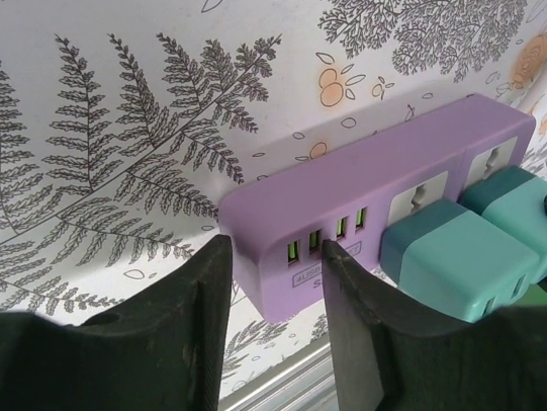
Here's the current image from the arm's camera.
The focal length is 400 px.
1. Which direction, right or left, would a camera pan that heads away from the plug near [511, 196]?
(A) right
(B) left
(B)
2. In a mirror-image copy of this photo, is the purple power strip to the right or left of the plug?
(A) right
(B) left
(A)
